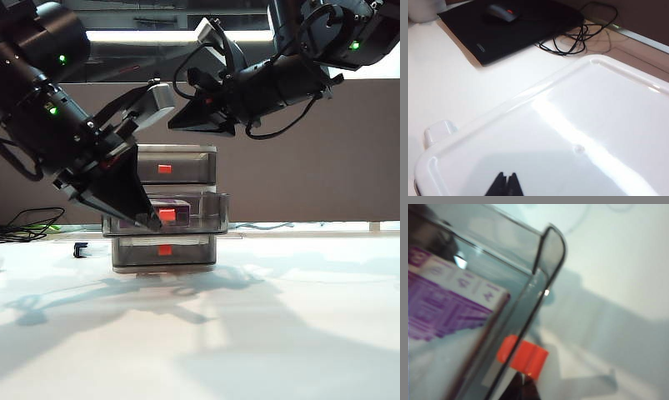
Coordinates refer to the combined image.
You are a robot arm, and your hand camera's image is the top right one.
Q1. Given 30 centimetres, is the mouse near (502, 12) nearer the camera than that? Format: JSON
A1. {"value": false}

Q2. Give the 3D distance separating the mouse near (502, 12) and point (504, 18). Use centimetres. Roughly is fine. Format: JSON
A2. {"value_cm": 2}

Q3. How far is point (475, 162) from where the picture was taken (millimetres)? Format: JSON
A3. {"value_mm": 152}

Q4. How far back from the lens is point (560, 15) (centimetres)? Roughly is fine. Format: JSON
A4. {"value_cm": 60}

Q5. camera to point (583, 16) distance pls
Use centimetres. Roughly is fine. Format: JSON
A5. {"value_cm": 60}

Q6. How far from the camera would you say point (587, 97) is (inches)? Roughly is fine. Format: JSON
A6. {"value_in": 7}

